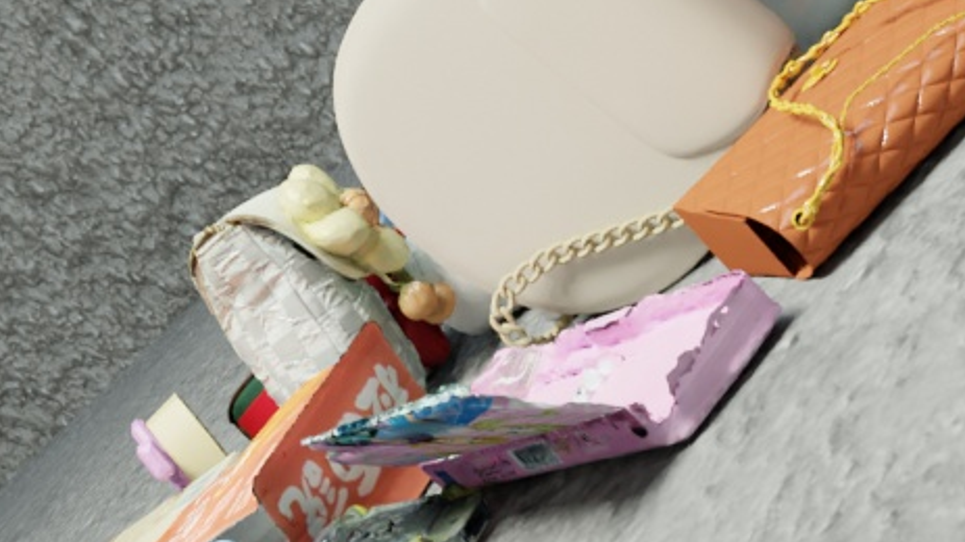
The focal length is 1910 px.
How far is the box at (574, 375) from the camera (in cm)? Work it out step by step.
Opposite edges: (332, 459), (774, 302)
Physical span: about 20.9 cm
Apparent span = sqrt((774 - 332)^2 + (459 - 302)^2) = 469 px
Distance = focal length * physical span / apparent span = 1910 * 20.9 / 469 = 85.1 cm
